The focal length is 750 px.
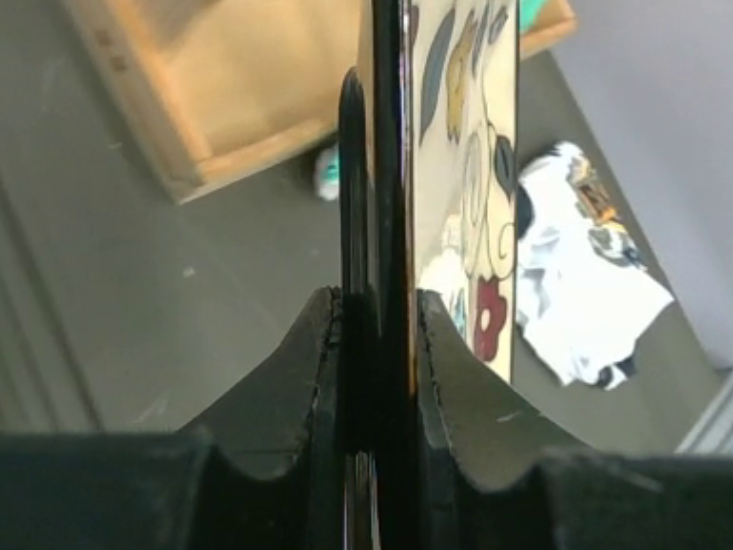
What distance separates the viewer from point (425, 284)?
15.4 centimetres

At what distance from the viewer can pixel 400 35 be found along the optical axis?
0.371ft

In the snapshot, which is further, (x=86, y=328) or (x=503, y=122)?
(x=86, y=328)

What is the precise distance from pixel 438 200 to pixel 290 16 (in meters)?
0.558

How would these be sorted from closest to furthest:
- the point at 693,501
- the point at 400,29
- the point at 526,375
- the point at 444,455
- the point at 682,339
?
the point at 693,501
the point at 444,455
the point at 400,29
the point at 526,375
the point at 682,339

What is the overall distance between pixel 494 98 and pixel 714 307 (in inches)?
33.61

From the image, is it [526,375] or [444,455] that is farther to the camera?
[526,375]

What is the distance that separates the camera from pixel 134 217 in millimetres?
537

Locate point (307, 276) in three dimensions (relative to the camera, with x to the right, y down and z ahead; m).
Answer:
(-0.048, 0.001, 0.612)

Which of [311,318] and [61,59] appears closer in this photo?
[311,318]

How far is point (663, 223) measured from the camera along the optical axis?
959 millimetres

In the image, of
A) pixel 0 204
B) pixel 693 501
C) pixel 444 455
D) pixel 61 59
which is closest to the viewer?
pixel 693 501

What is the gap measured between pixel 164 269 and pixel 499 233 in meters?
0.364

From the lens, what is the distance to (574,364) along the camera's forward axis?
0.742 m

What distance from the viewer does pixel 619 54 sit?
907 millimetres

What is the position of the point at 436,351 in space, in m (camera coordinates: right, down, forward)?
(0.010, 0.011, 0.109)

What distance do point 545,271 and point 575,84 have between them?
370 mm

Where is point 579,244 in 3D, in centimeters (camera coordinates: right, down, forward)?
(22.5, -3.3, 78.1)

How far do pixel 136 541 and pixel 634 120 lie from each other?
3.222 ft

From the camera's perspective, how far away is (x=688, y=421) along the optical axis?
0.870 m

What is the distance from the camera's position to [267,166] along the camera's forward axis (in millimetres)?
609

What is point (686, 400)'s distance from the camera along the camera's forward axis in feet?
2.888

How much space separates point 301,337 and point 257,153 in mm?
452
